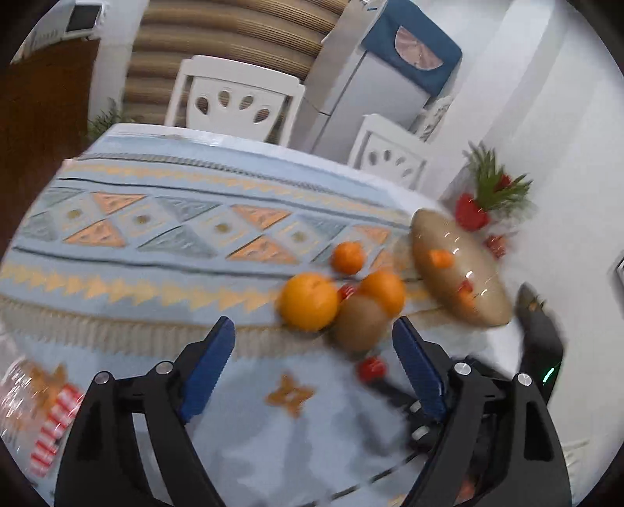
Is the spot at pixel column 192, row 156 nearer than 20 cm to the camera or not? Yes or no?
No.

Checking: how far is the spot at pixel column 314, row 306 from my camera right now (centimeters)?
20.7 cm.

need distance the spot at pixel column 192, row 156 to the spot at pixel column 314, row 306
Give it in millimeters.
323 mm.

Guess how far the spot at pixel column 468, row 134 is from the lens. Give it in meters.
0.717 m.

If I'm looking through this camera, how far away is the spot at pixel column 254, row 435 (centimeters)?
14.5 cm.

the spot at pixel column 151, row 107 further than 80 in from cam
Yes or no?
No.

